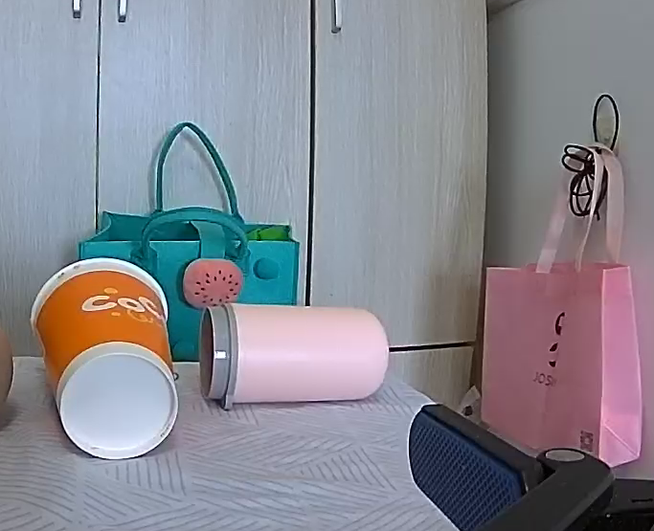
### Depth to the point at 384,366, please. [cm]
The point at 384,366 sits about 44.7 cm away.

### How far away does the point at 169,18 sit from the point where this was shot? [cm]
105.5 cm or so.

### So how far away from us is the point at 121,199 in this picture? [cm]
Roughly 106.7 cm from the viewpoint.

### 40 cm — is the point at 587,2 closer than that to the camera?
no

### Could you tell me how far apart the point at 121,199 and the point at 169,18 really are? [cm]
Estimated: 29.8 cm.

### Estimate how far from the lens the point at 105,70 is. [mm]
It's 1032 mm away.

